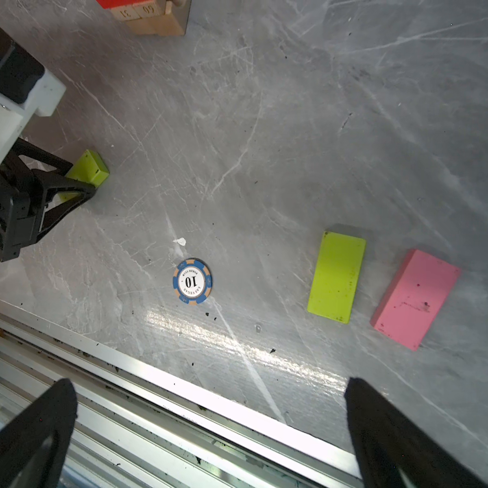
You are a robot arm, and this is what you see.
| the pink wooden brick at (415, 298) lateral position vs fingertips | right by 0.14 m |
| depth to the blue-and-white round poker chip at (192, 281) | 0.26 m |
| tool tip to the pink wooden brick at (415, 298) along axis | 0.09 m |
